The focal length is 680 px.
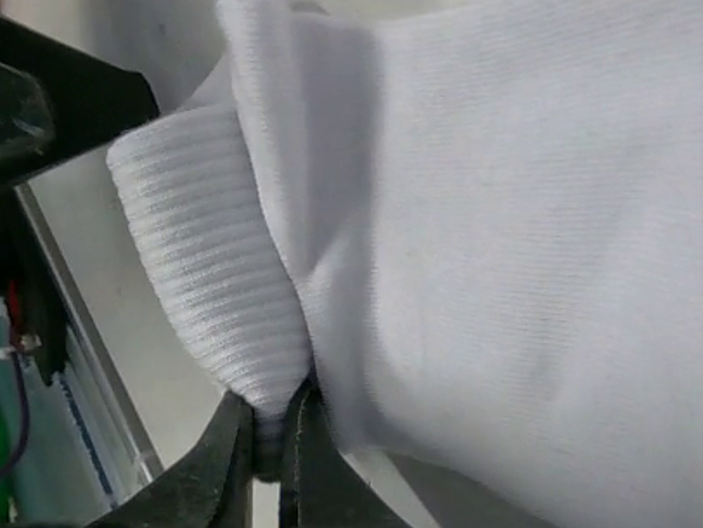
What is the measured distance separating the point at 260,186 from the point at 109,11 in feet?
0.41

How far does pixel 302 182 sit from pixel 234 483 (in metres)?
0.06

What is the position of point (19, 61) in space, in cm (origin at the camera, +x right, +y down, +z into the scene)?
(-9.4, -5.7, 19.0)

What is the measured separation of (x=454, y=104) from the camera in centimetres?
10.9

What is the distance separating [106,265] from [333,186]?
18.1cm

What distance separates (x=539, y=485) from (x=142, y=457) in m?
0.22

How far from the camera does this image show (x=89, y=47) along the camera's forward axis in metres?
0.24

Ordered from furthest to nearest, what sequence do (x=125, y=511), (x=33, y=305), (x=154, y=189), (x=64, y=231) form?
(x=33, y=305) → (x=64, y=231) → (x=154, y=189) → (x=125, y=511)

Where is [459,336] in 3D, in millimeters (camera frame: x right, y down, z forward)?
(18, 12, 115)

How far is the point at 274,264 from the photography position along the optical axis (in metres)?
0.13

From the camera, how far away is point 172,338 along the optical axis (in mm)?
229

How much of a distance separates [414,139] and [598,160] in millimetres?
33

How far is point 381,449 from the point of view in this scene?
13.8 cm

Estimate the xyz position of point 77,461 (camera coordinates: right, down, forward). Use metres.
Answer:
(-0.167, 0.120, 0.394)

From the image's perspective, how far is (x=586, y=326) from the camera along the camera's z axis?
0.320 feet

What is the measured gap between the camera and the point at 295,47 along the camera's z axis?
120mm

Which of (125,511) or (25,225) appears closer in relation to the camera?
(125,511)

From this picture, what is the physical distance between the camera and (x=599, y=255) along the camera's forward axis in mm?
95

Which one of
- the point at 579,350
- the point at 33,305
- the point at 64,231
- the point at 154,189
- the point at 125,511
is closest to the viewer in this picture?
the point at 125,511

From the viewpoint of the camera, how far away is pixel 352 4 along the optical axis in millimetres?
125

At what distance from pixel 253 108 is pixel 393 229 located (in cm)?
3.3

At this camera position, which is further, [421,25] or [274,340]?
[274,340]
